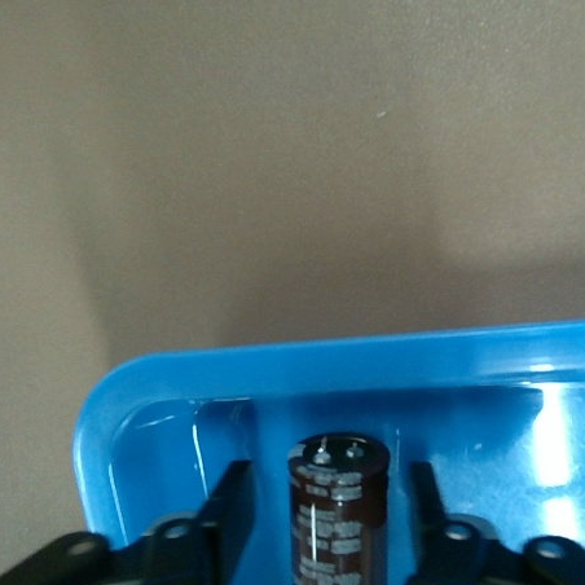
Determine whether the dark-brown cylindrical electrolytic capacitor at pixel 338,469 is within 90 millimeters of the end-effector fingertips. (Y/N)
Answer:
Y
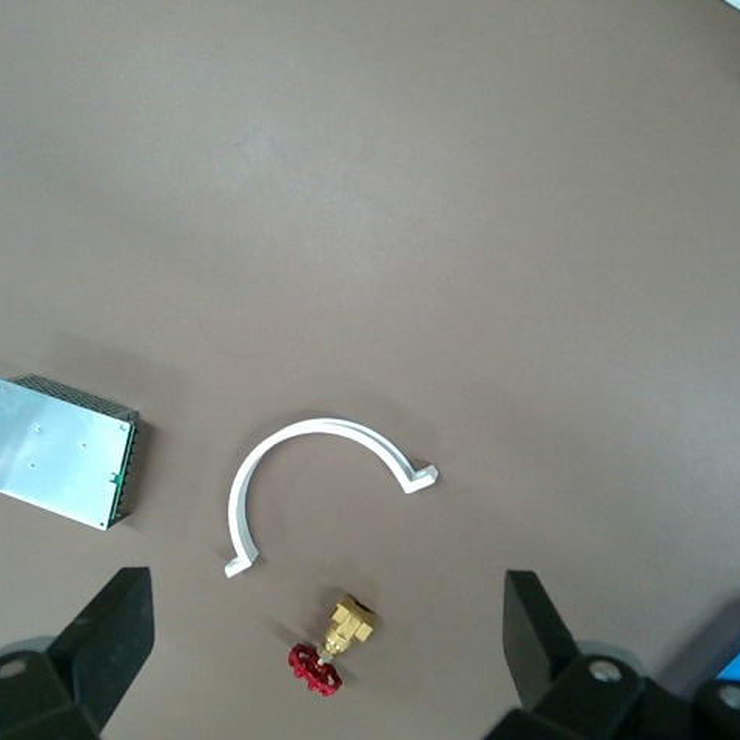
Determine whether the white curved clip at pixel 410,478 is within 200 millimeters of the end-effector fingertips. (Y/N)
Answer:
N
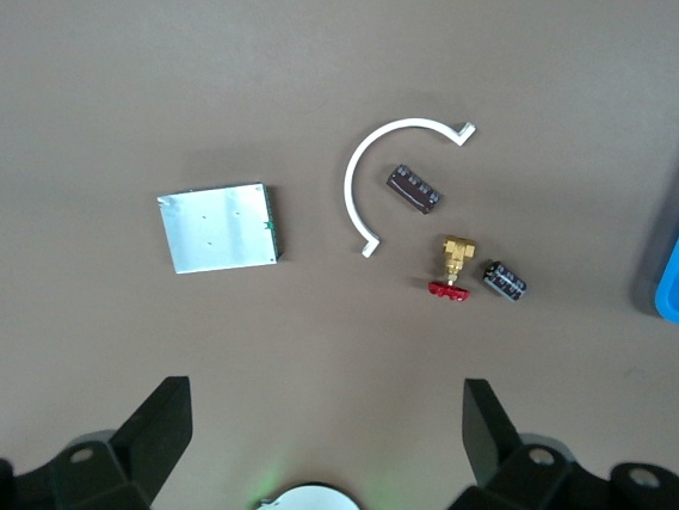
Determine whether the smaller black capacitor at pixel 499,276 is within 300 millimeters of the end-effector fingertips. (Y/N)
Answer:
N
